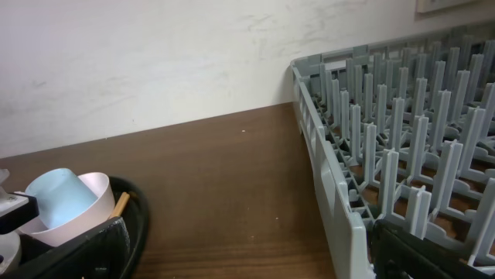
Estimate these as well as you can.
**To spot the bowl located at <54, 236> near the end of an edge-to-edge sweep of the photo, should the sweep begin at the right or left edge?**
Right.

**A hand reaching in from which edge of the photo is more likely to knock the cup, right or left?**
Left.

